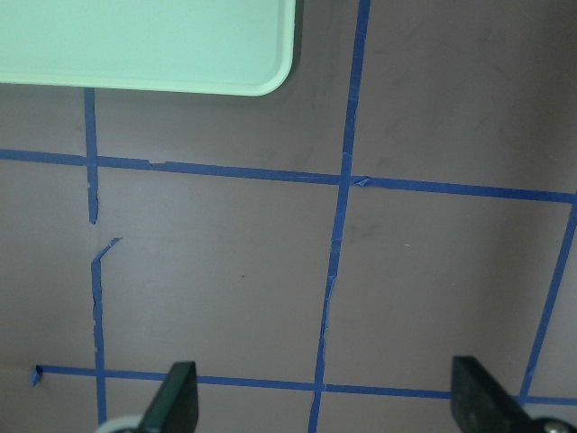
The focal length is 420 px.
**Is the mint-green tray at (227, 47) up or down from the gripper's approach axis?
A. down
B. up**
B

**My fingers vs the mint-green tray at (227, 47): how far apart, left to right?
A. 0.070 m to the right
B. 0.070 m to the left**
B

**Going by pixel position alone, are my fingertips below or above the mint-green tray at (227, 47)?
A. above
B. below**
B

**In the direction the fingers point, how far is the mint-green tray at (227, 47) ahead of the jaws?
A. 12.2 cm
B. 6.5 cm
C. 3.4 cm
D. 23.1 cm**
D

